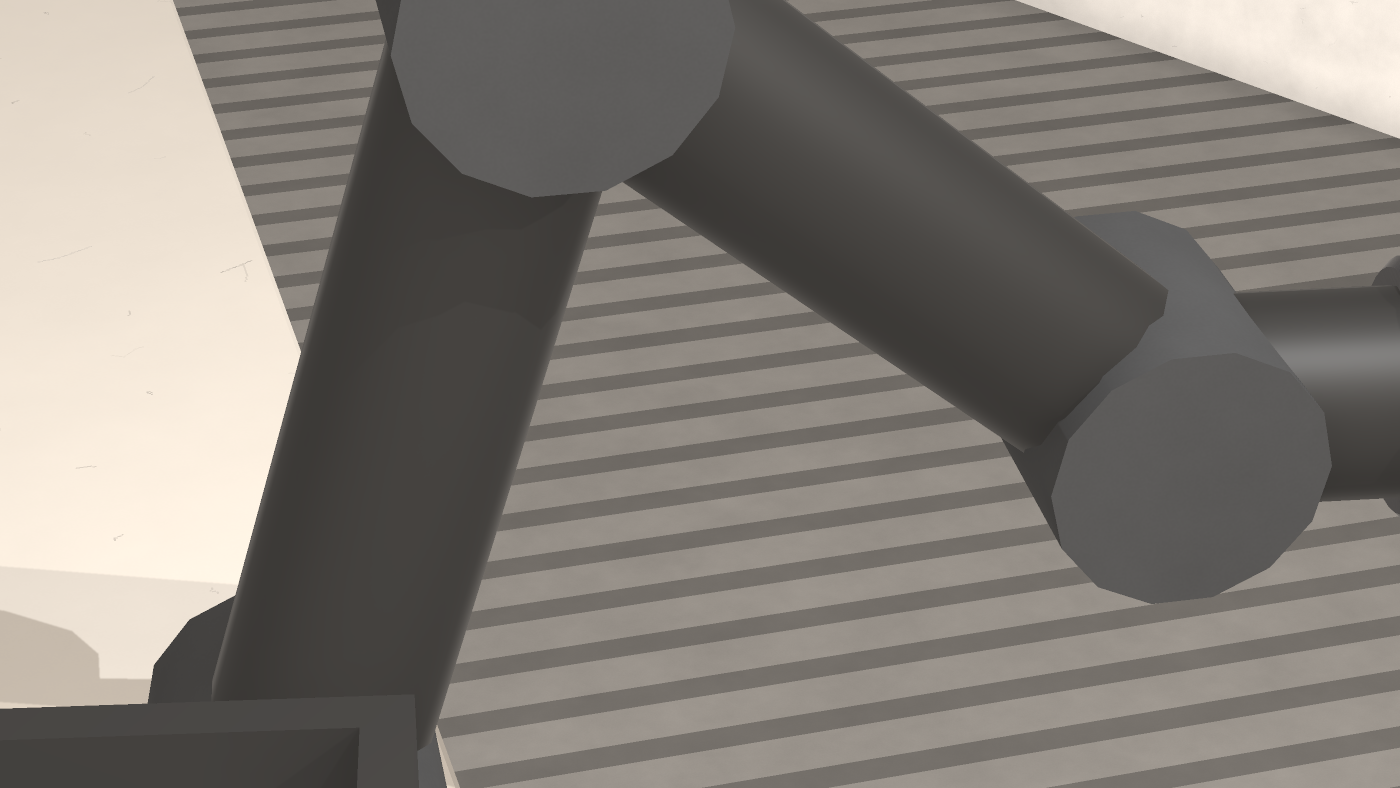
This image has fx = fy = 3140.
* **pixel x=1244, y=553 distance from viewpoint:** 0.84 m
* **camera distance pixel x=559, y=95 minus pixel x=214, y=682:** -0.11 m
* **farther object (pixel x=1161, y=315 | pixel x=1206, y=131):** Pixel x=1206, y=131
